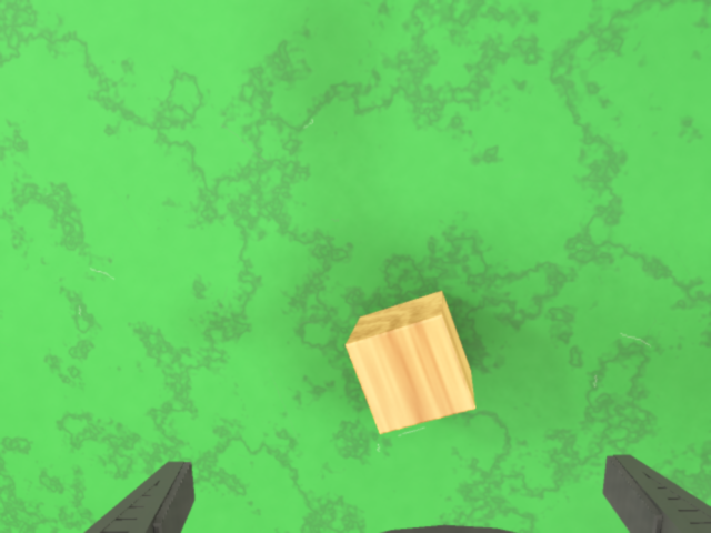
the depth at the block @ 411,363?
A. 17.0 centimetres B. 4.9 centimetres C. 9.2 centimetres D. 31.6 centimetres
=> A
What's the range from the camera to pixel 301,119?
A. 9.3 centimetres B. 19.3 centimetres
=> B
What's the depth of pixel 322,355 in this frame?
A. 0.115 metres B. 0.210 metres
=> B
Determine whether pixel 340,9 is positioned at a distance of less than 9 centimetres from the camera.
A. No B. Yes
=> A
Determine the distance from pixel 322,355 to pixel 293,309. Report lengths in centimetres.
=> 2.2 centimetres
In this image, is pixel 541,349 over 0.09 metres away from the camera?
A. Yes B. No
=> A
